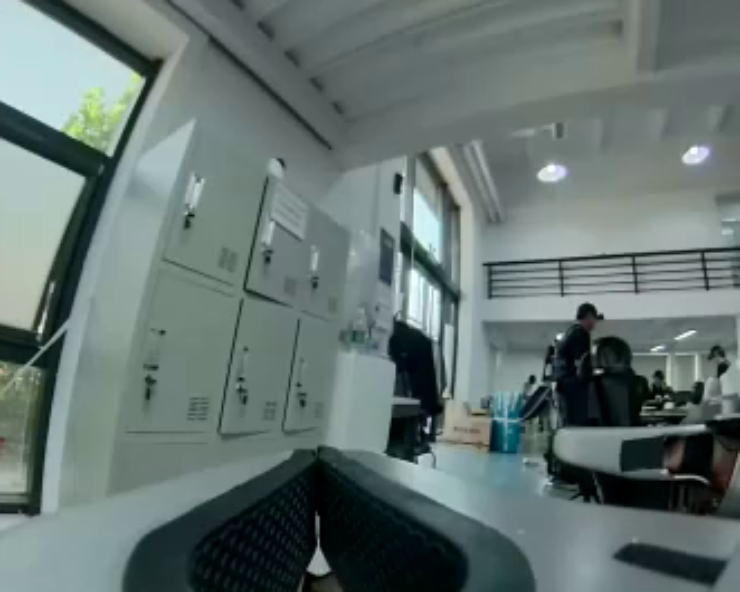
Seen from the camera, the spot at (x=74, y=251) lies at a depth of 1029 mm.
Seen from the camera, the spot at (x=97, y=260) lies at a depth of 993 mm.
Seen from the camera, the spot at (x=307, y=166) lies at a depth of 2053 mm.
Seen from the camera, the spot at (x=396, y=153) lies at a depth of 2206 mm.
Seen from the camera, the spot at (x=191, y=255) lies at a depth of 838 mm.
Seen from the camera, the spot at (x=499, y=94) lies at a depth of 1761 mm.
